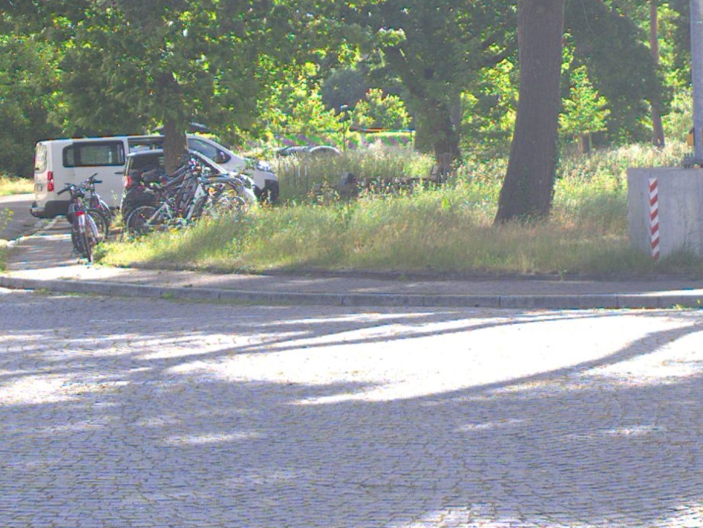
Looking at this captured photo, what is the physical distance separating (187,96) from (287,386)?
3041cm

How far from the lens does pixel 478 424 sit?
14.2m

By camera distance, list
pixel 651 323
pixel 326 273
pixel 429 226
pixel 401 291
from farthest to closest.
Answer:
pixel 429 226 → pixel 326 273 → pixel 401 291 → pixel 651 323

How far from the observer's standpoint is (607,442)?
1327 centimetres

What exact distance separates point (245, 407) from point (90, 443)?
1.90 metres

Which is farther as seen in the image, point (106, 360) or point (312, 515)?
point (106, 360)

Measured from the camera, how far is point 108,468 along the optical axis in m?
12.5

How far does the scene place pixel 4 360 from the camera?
18.9 metres

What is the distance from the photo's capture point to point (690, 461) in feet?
40.9

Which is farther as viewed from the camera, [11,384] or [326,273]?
[326,273]

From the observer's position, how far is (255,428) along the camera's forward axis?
14.2 metres

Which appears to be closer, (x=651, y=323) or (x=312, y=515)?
(x=312, y=515)

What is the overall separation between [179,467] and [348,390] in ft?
12.3

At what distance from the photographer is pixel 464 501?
11274 millimetres

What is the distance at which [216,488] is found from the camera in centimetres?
1175

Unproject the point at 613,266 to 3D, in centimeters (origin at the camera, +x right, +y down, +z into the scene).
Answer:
(264, 2, 2687)

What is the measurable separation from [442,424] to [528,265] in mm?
13348

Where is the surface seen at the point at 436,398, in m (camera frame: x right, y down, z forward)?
(0.50, 0.78, 15.62)

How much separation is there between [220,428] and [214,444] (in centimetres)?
71

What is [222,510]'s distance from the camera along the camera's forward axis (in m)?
11.0

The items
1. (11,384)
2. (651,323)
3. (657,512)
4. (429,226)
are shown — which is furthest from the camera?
(429,226)

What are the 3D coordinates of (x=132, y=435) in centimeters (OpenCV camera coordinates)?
(-115, 89, 1395)

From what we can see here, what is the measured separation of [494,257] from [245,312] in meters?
4.92
